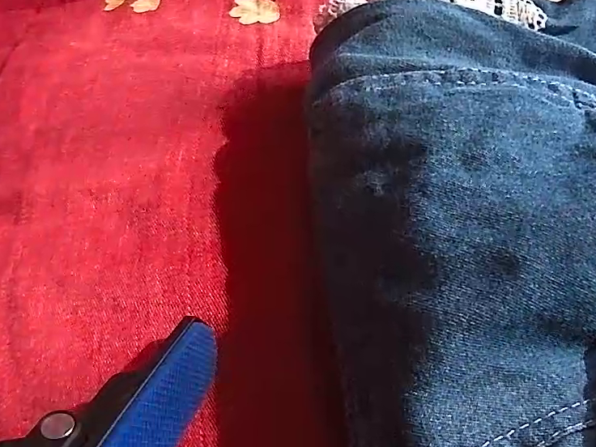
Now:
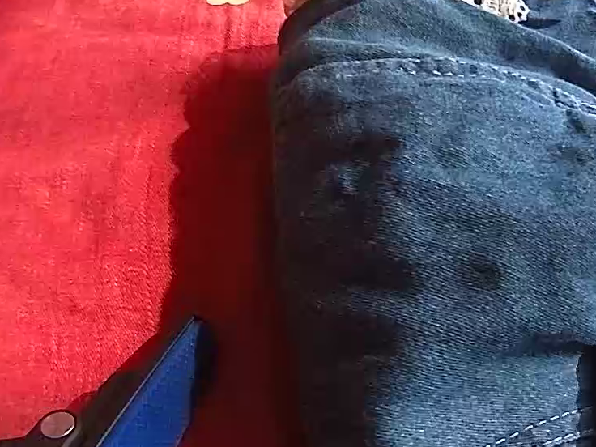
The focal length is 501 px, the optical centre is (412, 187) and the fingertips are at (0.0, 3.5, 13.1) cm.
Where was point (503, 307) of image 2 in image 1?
[522, 297]
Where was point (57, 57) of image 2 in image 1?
[96, 77]
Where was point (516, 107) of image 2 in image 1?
[535, 110]
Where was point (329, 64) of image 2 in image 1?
[360, 78]
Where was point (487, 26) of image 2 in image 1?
[507, 35]
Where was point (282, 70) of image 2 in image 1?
[314, 84]
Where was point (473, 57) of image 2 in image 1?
[495, 65]
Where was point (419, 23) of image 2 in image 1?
[443, 36]
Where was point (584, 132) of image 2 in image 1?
out of view
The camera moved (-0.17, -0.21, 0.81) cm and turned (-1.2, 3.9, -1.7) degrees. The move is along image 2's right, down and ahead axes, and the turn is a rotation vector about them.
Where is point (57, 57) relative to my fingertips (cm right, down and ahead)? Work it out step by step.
In image 1: (96, 77)
Lens distortion: too large to triangulate
Depth ≈ 14.9 cm
Right of the camera ≈ -13.3 cm
Down from the camera ≈ -4.9 cm
Offset = (right, down, depth) − fingertips = (-13.3, -4.9, 14.9) − (0.0, 3.5, 13.1) = (-13.3, -8.4, 1.8) cm
If I closed now, would that point be between the fingertips? no
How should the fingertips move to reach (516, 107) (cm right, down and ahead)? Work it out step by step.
In image 1: (535, 110)
Lens distortion: too large to triangulate
Depth ≈ 11.1 cm
Right of the camera = (x − centre x) × depth / focal length = (516 − 412) × 11.1 / 501 = 2.3 cm
Down from the camera = (y − centre y) × depth / focal length = (107 − 187) × 11.1 / 501 = -1.8 cm
Offset = (right, down, depth) − fingertips = (2.3, -1.8, 11.1) − (0.0, 3.5, 13.1) = (2.3, -5.3, -2.0) cm
If I closed now, would that point be between the fingertips? no
